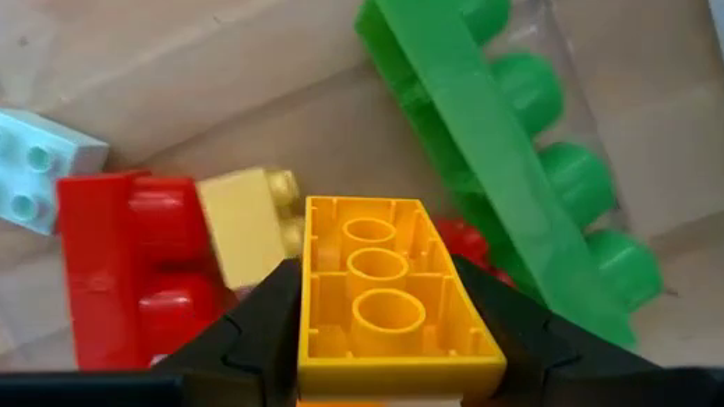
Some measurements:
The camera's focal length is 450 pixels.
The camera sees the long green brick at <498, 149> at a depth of 5 in.
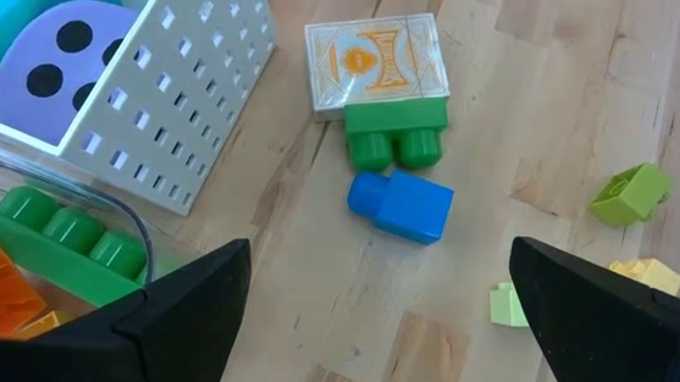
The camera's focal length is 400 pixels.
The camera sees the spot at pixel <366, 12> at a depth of 12 in.
